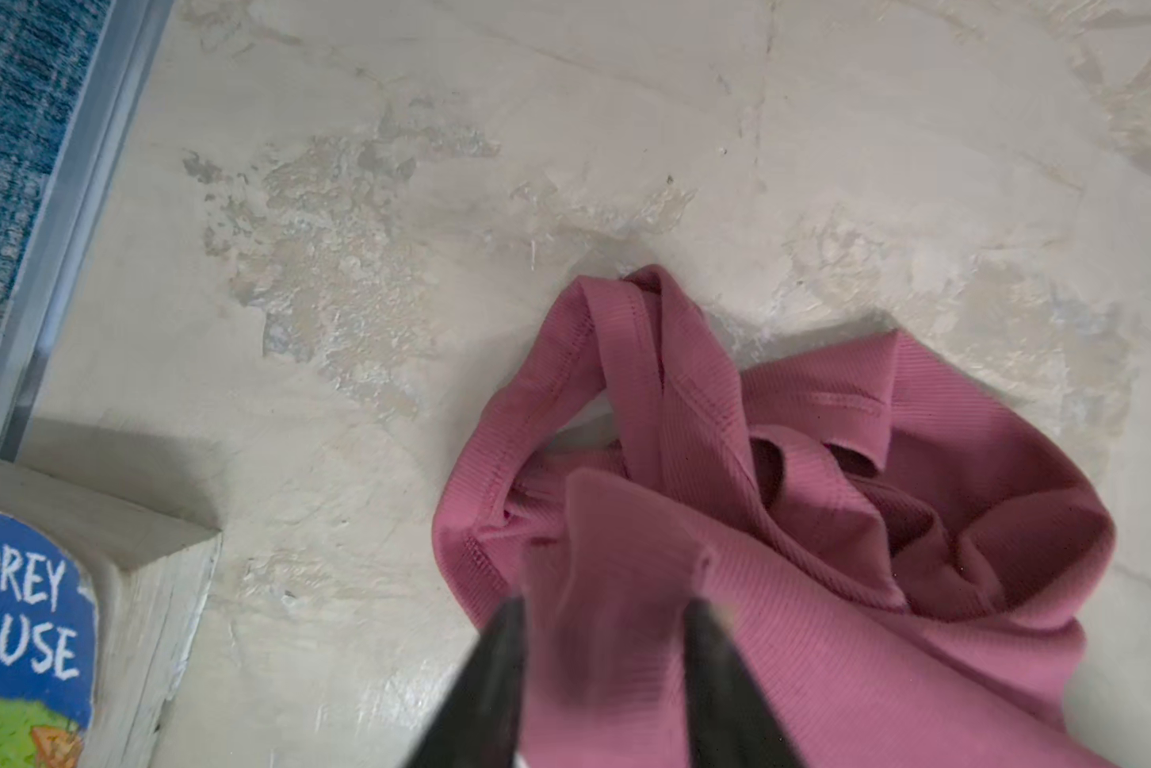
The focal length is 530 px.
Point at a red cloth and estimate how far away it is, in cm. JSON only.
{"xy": [831, 489], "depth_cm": 16.1}
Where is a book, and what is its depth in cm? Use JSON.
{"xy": [38, 585], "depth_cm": 18.1}
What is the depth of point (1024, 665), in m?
0.15
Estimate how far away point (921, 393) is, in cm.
20.3
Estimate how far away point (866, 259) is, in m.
0.22
